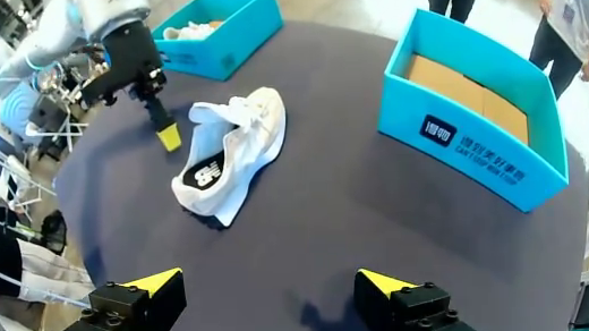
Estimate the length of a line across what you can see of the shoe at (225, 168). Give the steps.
Real size ≈ 21.3 cm
Opposite edges: (214, 217), (243, 98)
Apparent size = √((243 − 214)² + (217 − 98)²) = 122 px
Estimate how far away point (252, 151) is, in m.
0.400
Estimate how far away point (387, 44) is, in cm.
49.8
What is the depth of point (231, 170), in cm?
36.3
